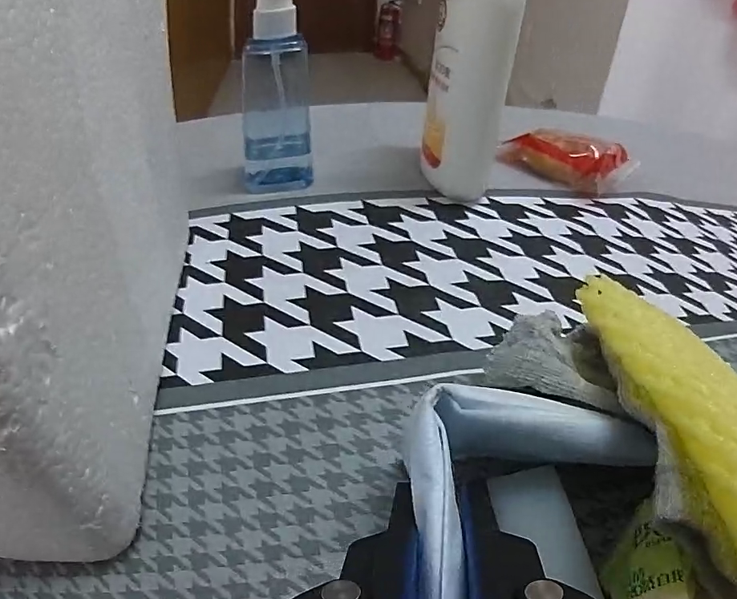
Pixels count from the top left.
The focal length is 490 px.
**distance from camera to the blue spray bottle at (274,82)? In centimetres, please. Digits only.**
24.0

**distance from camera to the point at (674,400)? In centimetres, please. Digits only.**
9.2

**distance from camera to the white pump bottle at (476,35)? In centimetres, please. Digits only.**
21.0

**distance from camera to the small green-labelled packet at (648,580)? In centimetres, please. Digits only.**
8.7

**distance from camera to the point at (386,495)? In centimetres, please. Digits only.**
14.2

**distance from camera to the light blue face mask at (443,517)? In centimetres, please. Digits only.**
9.3

